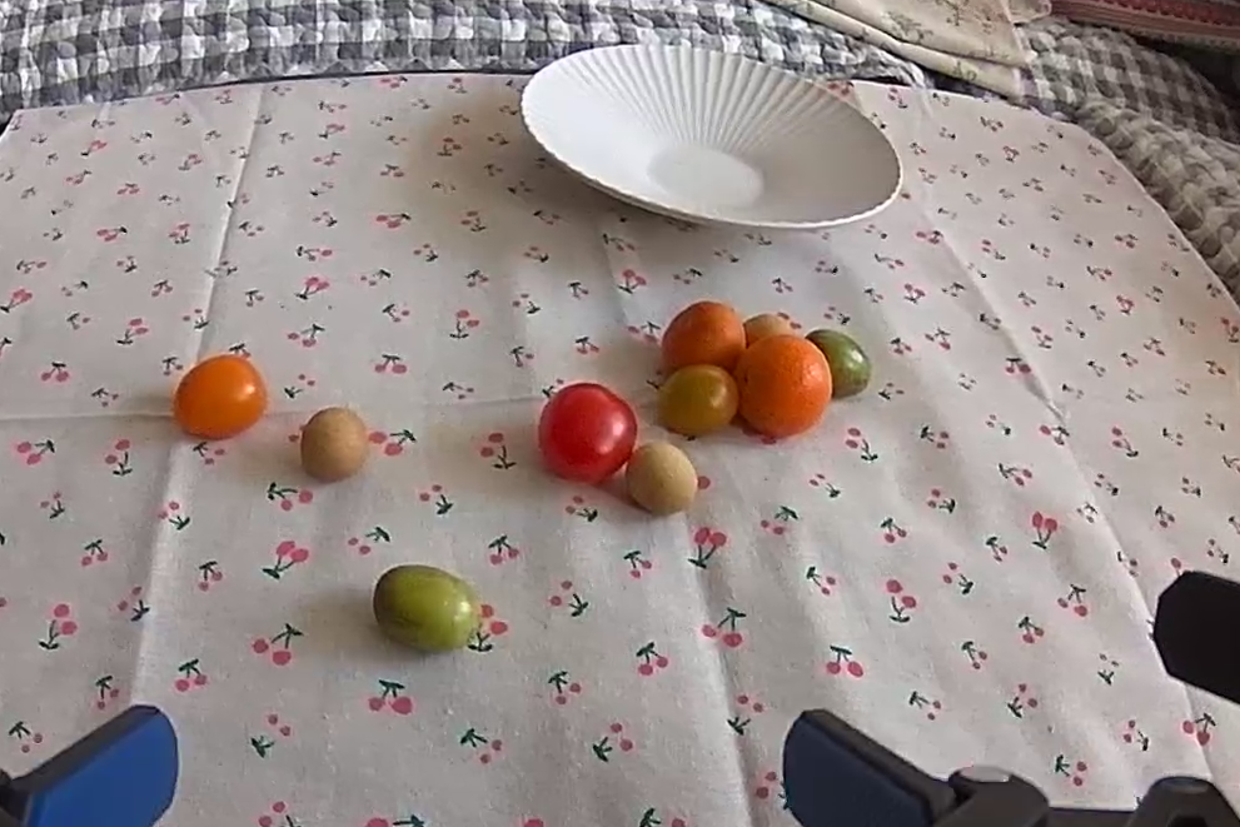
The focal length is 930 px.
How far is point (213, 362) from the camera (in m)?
0.358
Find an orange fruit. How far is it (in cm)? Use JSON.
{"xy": [781, 375], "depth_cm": 35.1}
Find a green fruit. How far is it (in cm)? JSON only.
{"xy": [427, 607], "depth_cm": 29.4}
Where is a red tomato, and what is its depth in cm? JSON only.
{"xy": [587, 432], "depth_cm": 33.7}
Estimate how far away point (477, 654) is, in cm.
30.5
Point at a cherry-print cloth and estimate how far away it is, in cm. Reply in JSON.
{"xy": [3, 551], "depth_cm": 32.6}
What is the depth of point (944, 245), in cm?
47.5
